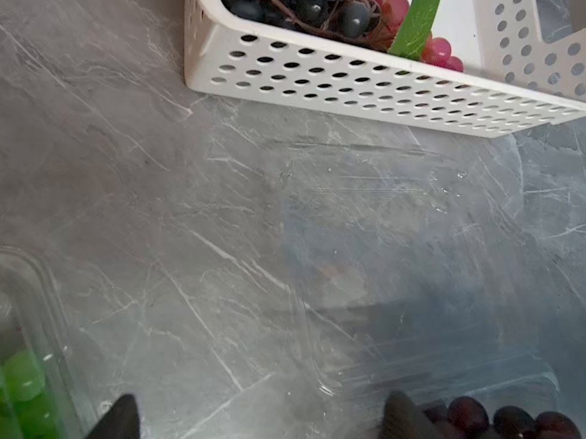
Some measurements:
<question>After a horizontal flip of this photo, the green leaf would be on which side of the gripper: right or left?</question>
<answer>Left.</answer>
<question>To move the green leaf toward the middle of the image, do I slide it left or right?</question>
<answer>Left.</answer>
